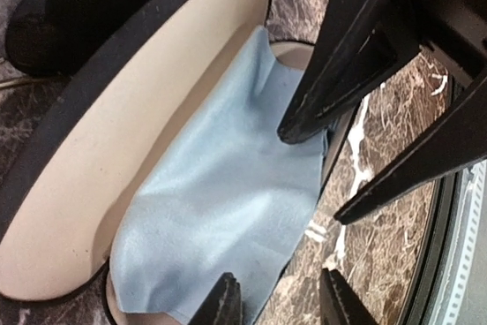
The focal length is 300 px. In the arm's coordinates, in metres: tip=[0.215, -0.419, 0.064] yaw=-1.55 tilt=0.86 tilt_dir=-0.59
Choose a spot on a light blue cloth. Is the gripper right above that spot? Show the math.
Light blue cloth: at (225, 203)
Going straight down, the gripper lands at: (273, 280)
Offset right in the picture ≈ -0.012 m
Offset up in the picture ≈ 0.028 m
Picture right, in the arm's axes = (cos(yaw), sin(yaw)) = (cos(-1.55), sin(-1.55)) = (0.021, -1.000)
Picture up, in the arm's axes = (-sin(yaw), cos(yaw)) = (1.000, 0.021)
Move = offset right · picture right + offset up · picture up = -0.012 · (0.021, -1.000) + 0.028 · (1.000, 0.021) = (0.028, 0.013) m
Target = tip + move = (0.215, -0.419) + (0.028, 0.013) = (0.243, -0.406) m
Distance to move = √(0.028² + 0.013²) = 0.031 m
Lined up (within 0.02 m)? 0.031 ≥ 0.02, so no
